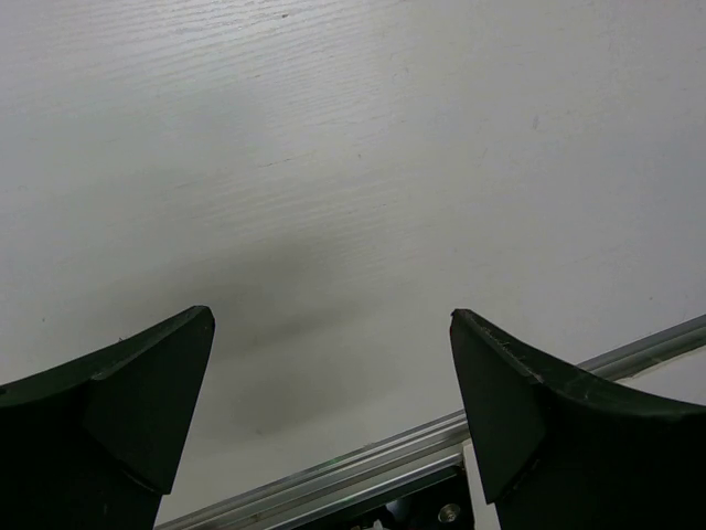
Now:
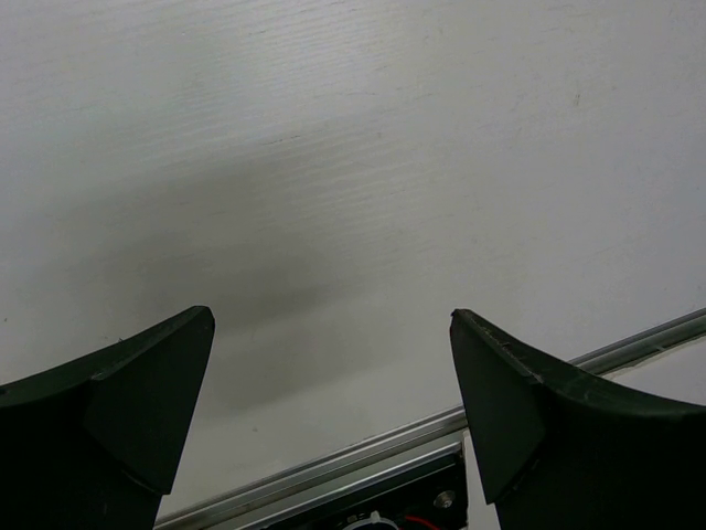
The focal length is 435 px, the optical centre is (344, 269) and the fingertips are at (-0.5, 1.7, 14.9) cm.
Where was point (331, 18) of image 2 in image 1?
[313, 63]
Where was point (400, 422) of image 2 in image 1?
[402, 430]
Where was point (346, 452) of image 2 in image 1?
[351, 462]
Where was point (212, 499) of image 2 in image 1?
[218, 505]
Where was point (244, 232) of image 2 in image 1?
[245, 244]
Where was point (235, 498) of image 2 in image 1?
[243, 508]
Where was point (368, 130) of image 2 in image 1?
[350, 153]
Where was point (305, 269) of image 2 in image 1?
[303, 279]
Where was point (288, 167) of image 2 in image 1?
[281, 186]
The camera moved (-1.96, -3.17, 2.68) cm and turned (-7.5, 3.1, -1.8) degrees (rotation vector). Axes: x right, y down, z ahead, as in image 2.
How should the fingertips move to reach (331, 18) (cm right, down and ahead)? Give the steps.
In image 1: (313, 63)
Lens distortion: small
Corrected for the turn = (313, 63) rotated by (7.5, -3.1, 1.8) degrees = (294, -14)
Disparity in x = 294 - 331 = -37 px
Pixels from centre = 294 - 344 = -50 px
Depth = (focal length × move right - pixels from centre × move ahead) / disparity = (435 × (-1.96) - (-50) × 2.68) / (-37) = (-852.6 - (-134)) / (-37) = -718.6 / (-37) = 19.4 cm
Right of the camera = (x - centre x) × depth / focal length = (331 - 344) × 19.4 / 435 = -0.6 cm
Down from the camera = (y - centre y) × depth / focal length = (18 - 269) × 19.4 / 435 = -11.2 cm
Offset = (right, down, depth) - fingertips = (-0.6, -11.2, 19.4) - (-0.5, 1.7, 14.9) = (-0.1, -12.9, 4.5) cm
Between the fingers? no
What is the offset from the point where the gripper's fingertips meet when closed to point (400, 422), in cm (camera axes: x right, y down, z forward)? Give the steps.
In image 1: (402, 430)
Lens distortion: small
Corrected for the turn = (402, 430) rotated by (7.5, -3.1, 1.8) degrees = (372, 369)
Disparity in y = 369 - 422 = -53 px
Pixels from centre = 369 - 269 = 100 px
Depth = (focal length × move down - pixels from centre × move ahead) / disparity = (435 × (-3.17) - 100 × 2.68) / (-53) = (-1378.95 - 268) / (-53) = -1646.95 / (-53) = 31.1 cm
Right of the camera = (x - centre x) × depth / focal length = (400 - 344) × 31.1 / 435 = 4.0 cm
Down from the camera = (y - centre y) × depth / focal length = (422 - 269) × 31.1 / 435 = 10.9 cm
Offset = (right, down, depth) - fingertips = (4.0, 10.9, 31.1) - (-0.5, 1.7, 14.9) = (4.5, 9.2, 16.2) cm
Between the fingers? no
